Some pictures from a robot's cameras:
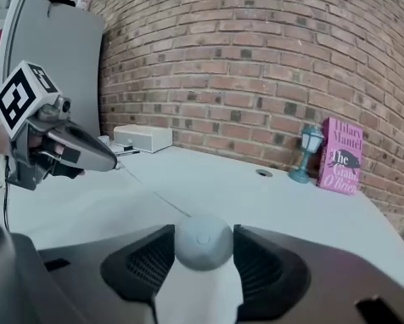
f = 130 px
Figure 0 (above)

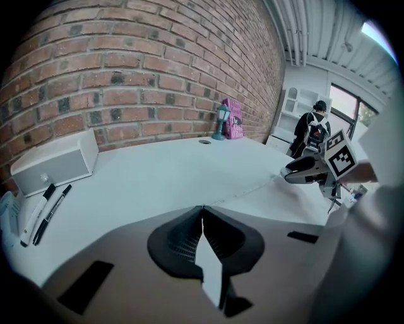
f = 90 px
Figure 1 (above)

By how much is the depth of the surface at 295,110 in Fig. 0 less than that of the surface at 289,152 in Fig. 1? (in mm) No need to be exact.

1326

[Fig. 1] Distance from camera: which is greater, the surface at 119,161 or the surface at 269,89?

surface at 269,89

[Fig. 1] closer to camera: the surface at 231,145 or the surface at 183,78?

surface at 183,78

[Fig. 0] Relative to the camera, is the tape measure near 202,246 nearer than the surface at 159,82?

Yes.

